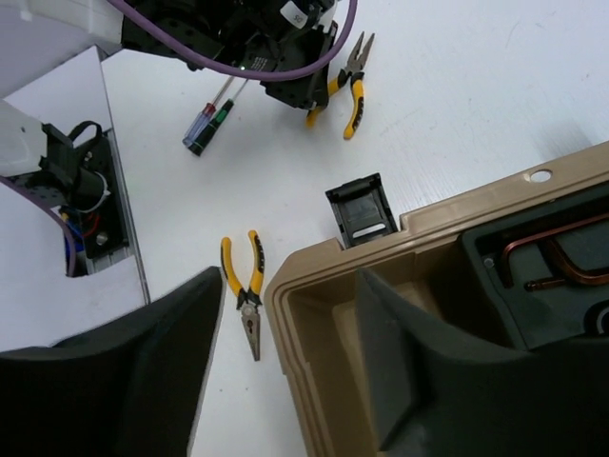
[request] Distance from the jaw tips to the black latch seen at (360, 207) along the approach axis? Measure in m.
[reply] 0.146 m.
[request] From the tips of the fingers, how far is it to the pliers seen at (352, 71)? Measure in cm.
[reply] 44.0 cm.
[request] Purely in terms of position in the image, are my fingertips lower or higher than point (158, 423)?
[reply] Higher.
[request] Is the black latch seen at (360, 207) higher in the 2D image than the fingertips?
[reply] Yes.
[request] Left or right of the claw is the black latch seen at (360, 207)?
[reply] Right.
